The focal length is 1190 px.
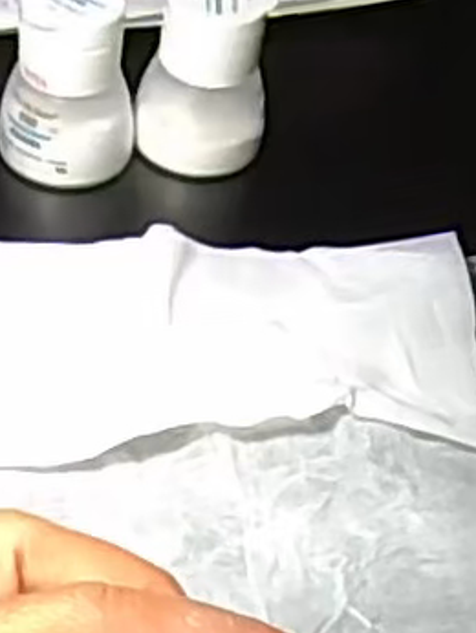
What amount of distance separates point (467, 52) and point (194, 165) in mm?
182

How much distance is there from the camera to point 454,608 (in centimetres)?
32.8

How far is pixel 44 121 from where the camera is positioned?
43.3 cm

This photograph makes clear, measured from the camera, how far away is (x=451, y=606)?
12.92 inches

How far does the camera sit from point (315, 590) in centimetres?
32.4

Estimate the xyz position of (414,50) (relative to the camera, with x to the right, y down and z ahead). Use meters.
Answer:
(0.081, -0.123, 0.590)

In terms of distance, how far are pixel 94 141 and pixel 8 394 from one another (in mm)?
127

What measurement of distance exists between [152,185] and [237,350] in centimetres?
13.1

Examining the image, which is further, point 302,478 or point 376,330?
point 376,330

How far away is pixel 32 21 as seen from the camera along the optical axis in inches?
16.21

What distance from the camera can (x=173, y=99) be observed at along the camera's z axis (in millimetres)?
465

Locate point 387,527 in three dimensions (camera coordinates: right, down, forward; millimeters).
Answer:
(43, 60, 341)

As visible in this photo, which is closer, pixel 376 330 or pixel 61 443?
pixel 61 443

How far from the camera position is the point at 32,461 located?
0.336 m

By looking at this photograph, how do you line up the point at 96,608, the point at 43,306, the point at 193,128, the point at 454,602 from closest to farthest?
1. the point at 96,608
2. the point at 454,602
3. the point at 43,306
4. the point at 193,128

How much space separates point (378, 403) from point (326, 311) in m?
0.044

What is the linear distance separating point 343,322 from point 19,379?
0.349ft

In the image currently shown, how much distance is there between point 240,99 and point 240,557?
0.201m

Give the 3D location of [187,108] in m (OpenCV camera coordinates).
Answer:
(-0.020, -0.078, 0.465)

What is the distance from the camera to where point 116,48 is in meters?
0.429

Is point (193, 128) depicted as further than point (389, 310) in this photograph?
Yes

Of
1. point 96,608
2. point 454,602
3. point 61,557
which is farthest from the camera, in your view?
point 454,602

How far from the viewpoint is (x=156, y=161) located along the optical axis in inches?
18.30
